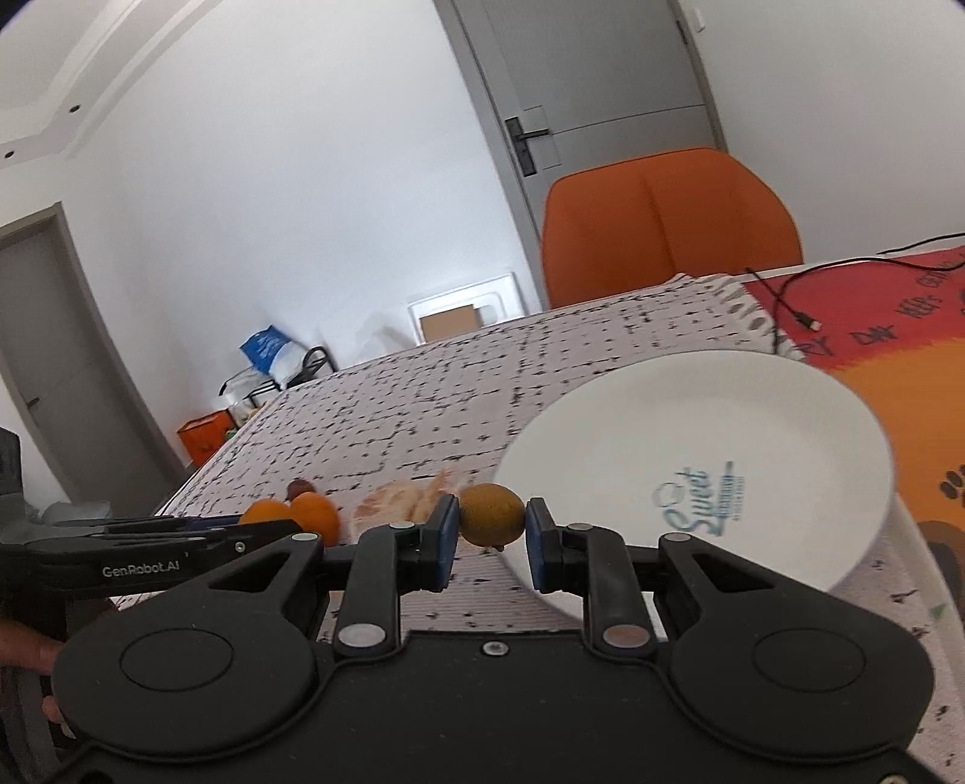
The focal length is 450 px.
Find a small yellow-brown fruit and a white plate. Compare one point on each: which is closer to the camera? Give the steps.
Small yellow-brown fruit: pixel (492, 514), depth: about 12.9 cm
White plate: pixel (784, 435), depth: about 21.5 cm
Depths: 12.9 < 21.5
Closer: small yellow-brown fruit
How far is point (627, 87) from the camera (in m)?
1.307
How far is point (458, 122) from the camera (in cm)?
146.9
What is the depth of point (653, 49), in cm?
121.0
